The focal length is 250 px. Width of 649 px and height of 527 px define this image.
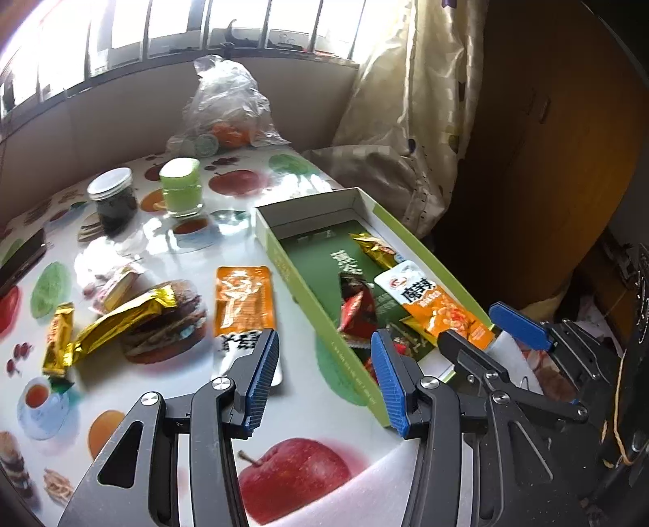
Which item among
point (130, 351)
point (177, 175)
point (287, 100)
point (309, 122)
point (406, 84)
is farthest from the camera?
point (309, 122)

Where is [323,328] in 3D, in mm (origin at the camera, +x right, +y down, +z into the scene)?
(1, 46, 198)

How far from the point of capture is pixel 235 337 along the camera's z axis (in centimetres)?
18.8

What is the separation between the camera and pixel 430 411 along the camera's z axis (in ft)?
0.214

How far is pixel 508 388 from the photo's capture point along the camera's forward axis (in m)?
0.084

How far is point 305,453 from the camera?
0.477 feet

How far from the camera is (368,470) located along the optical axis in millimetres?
137

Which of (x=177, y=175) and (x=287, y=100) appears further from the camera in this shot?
(x=287, y=100)

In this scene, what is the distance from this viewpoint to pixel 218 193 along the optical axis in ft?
1.078

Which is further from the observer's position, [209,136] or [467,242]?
[467,242]

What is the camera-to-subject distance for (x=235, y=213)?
0.990 ft

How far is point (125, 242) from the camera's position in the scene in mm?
237

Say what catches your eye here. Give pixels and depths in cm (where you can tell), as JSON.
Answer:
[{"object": "orange snack pouch", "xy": [438, 304], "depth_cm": 20.7}, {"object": "dark jar", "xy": [112, 201]}, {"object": "green jar", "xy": [181, 187], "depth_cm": 25.2}, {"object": "green-rimmed box", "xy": [284, 260], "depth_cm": 21.9}, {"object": "pink wrapped snack", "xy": [118, 284], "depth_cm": 18.1}, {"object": "gold bar", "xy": [373, 247], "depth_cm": 26.5}]

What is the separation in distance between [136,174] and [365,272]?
43.8 cm

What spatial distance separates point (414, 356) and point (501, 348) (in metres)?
0.116

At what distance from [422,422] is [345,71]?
791 millimetres

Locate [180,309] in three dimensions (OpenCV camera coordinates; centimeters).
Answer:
(-13.0, 3.4, 20.1)

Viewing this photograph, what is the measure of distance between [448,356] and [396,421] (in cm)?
8.2
